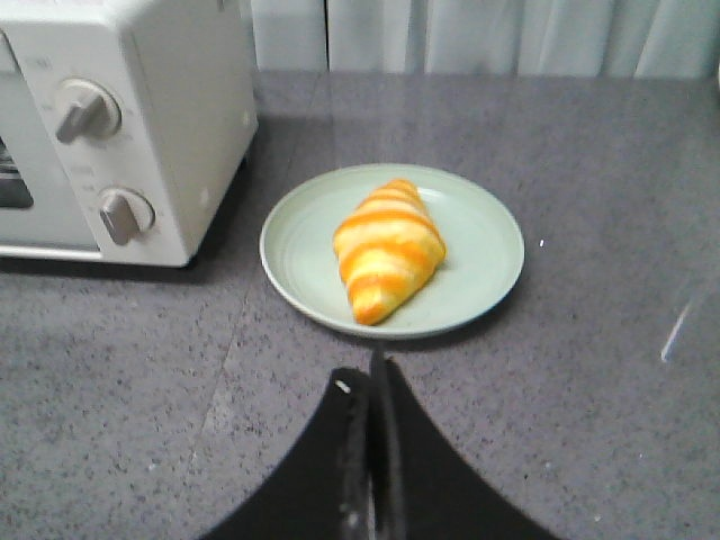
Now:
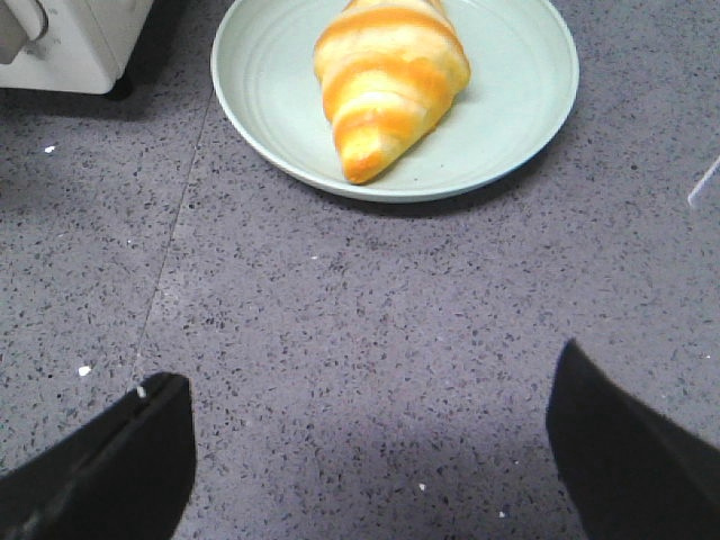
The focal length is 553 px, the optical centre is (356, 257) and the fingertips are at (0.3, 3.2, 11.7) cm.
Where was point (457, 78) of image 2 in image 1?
[436, 254]
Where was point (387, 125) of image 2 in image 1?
[386, 285]
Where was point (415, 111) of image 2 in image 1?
[406, 276]
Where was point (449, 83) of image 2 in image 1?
[430, 257]
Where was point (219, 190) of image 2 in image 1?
[260, 333]
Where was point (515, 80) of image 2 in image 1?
[480, 255]
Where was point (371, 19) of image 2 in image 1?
[374, 216]
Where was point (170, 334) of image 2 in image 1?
[219, 439]
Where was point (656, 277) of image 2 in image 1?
[596, 395]
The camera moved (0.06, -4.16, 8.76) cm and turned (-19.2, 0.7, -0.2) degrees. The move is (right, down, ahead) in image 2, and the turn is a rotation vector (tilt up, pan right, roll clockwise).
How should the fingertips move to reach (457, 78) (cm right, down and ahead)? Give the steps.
In image 1: (436, 254)
Lens distortion: small
With the camera's turn undone = (436, 254) rotated by (19.2, -0.7, 0.2) degrees = (434, 62)
Parallax in x = 434 - 457 = -23 px
Pixels from centre = 434 - 356 = 78 px
Depth = (focal length × move right - pixels from centre × move ahead) / parallax = (553 × 0.06 - 78 × 8.76) / (-23) = (33.18 - 683.28) / (-23) = -650.1 / (-23) = 28.3 cm
Right of the camera = (x - centre x) × depth / focal length = (457 - 356) × 28.3 / 553 = 5.2 cm
Down from the camera = (y - centre y) × depth / focal length = (78 - 257) × 28.3 / 553 = -9.2 cm
Offset = (right, down, depth) - fingertips = (5.2, -9.2, 28.3) - (0.3, 3.2, 11.7) = (4.9, -12.4, 16.6) cm
Is that point where the fingertips would close? no
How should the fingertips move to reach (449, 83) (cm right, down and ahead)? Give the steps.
In image 1: (430, 257)
Lens distortion: small
With the camera's turn undone = (430, 257) rotated by (19.2, -0.7, 0.2) degrees = (428, 65)
Parallax in x = 428 - 449 = -21 px
Pixels from centre = 428 - 356 = 72 px
Depth = (focal length × move right - pixels from centre × move ahead) / parallax = (553 × 0.06 - 72 × 8.76) / (-21) = (33.18 - 630.72) / (-21) = -597.54 / (-21) = 28.5 cm
Right of the camera = (x - centre x) × depth / focal length = (449 - 356) × 28.5 / 553 = 4.8 cm
Down from the camera = (y - centre y) × depth / focal length = (83 - 257) × 28.5 / 553 = -9.0 cm
Offset = (right, down, depth) - fingertips = (4.8, -9.0, 28.5) - (0.3, 3.2, 11.7) = (4.5, -12.2, 16.8) cm
Is that point where the fingertips would close? no
